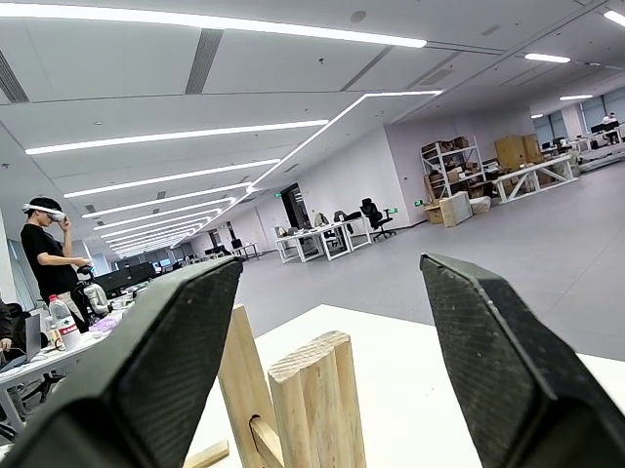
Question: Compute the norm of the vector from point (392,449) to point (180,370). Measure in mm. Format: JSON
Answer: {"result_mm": 369}

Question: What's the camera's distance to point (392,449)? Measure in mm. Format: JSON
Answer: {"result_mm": 350}

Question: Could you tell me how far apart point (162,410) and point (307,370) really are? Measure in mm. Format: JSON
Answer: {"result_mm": 71}

